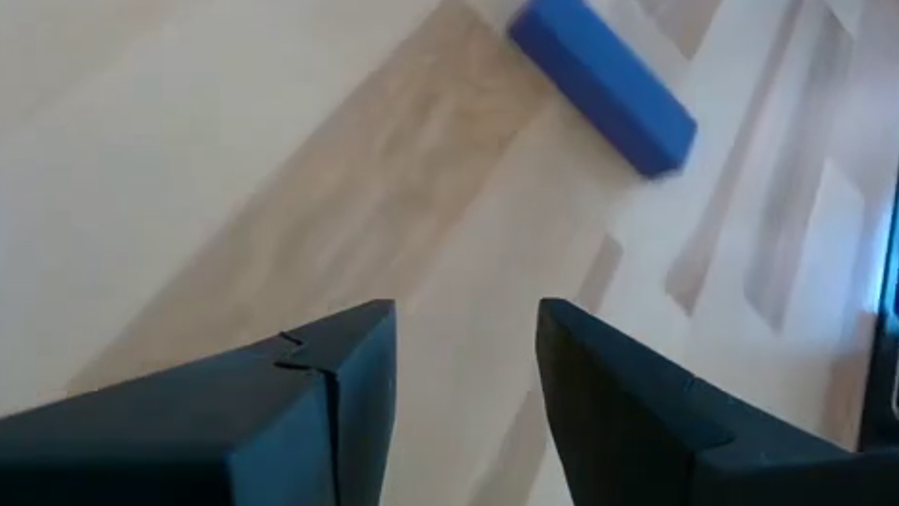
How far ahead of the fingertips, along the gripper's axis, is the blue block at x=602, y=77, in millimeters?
108 millimeters.

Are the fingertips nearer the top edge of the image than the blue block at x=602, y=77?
No.

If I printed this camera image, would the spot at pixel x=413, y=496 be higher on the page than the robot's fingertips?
No.

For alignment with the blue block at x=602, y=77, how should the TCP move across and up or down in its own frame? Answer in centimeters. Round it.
Right: 5 centimeters, up: 3 centimeters.

